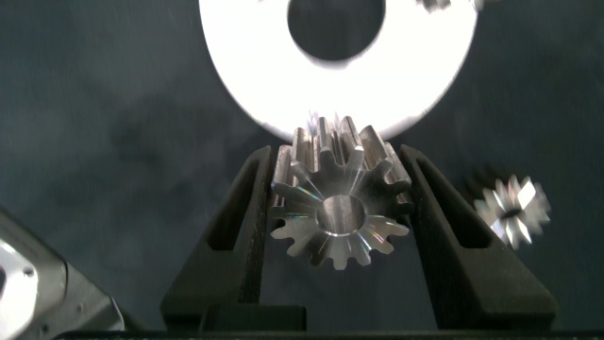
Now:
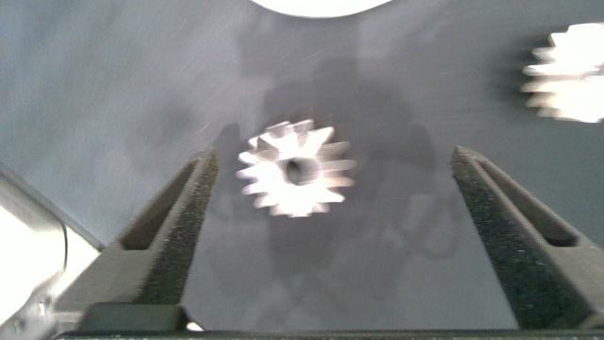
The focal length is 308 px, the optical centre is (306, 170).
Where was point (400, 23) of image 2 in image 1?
hidden
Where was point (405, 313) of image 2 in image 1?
out of view
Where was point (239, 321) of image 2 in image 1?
out of view
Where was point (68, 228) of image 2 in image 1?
[70, 265]
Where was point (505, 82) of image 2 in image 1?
hidden
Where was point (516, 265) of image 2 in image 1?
on the gripper
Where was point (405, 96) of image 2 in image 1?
hidden
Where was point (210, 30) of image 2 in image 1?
[217, 145]
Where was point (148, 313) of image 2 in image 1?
on the gripper
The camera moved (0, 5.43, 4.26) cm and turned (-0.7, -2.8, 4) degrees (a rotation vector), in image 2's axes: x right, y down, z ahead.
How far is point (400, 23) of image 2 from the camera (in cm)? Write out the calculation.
Same point in image 1: hidden, so can't triangulate
Depth by eye ≈ 14.5 cm
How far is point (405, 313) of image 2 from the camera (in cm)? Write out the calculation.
Same point in image 1: out of view, so can't triangulate
Depth by eye ≈ 21.7 cm
